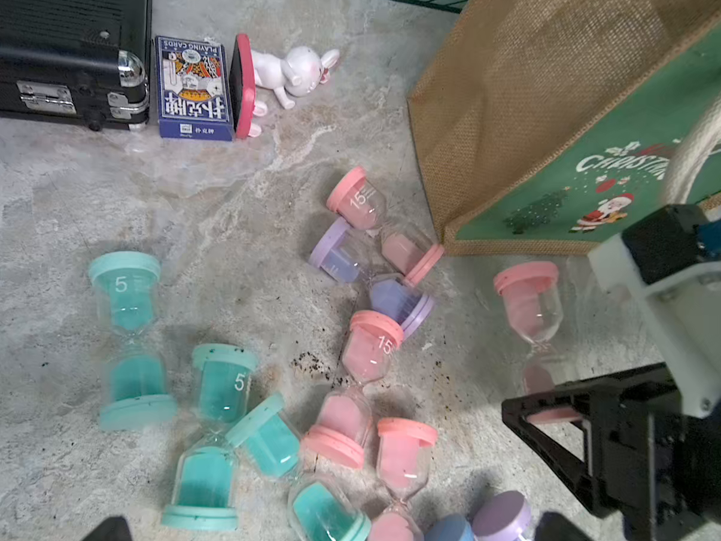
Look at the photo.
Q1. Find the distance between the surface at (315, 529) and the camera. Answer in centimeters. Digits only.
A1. 23.6

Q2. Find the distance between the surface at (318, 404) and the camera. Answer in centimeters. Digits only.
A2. 29.7

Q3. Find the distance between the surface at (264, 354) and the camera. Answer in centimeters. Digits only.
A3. 29.6

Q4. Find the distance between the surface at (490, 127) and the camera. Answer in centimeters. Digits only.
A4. 34.3

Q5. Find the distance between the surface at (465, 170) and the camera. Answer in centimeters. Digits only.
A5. 37.3

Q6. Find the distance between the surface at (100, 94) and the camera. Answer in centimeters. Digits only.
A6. 28.8

